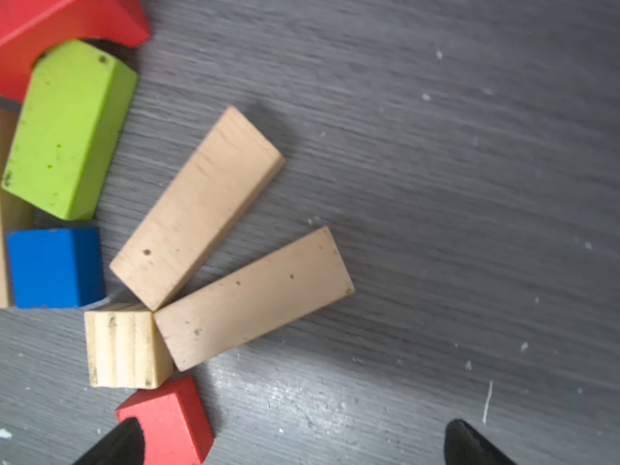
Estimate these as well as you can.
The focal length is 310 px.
Edge to edge, the tan cube spans 1.2 inches.
